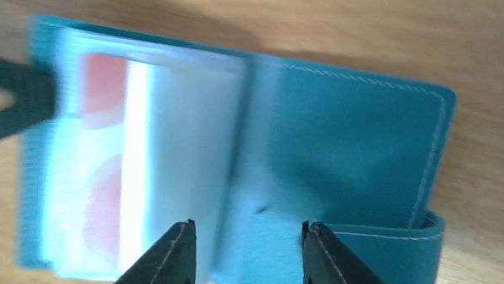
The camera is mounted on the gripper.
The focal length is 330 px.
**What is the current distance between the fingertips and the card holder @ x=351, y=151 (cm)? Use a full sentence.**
The card holder @ x=351, y=151 sits 4.5 cm from the gripper's fingertips.

